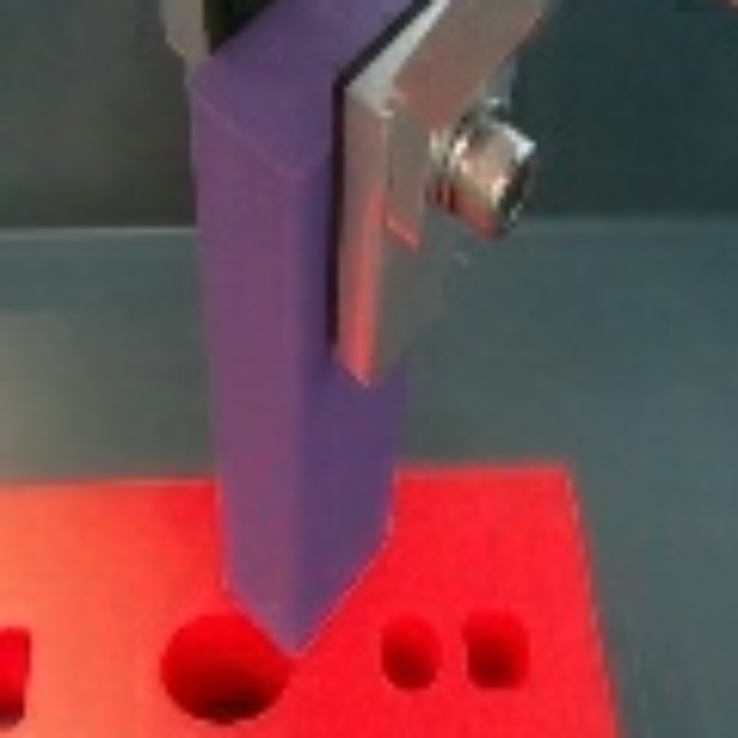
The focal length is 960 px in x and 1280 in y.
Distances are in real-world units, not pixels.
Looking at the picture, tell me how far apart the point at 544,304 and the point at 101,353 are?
18.1 cm

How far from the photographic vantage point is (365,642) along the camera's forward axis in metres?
0.28

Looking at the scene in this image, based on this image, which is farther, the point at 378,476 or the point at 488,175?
the point at 378,476

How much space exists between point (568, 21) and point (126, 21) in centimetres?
16.9

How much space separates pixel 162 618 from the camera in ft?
0.90

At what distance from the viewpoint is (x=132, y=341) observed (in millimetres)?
382

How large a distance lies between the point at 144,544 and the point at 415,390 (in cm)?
13.3

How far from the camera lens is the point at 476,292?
16.02 inches

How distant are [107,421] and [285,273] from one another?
0.803 feet

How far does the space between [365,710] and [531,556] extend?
0.06 meters

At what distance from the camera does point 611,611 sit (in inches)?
13.50

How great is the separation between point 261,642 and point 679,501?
0.17 metres

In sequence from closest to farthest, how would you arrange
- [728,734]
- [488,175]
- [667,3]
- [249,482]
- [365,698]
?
[488,175] → [249,482] → [365,698] → [728,734] → [667,3]

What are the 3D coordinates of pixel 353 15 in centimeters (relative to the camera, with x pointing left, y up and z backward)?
(0.2, 3.7, -13.8)

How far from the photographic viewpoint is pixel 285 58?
13.4cm

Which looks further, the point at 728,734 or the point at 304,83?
the point at 728,734

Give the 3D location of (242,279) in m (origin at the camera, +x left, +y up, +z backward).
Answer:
(0.019, 0.010, -0.143)

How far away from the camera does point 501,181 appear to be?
0.12m

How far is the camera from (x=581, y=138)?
409 millimetres

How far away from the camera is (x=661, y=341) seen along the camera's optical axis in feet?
1.32

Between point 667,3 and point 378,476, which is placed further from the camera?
point 667,3

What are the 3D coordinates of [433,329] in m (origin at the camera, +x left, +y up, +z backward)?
(-0.025, 0.012, -0.396)

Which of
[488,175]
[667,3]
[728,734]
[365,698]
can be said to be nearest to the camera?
[488,175]
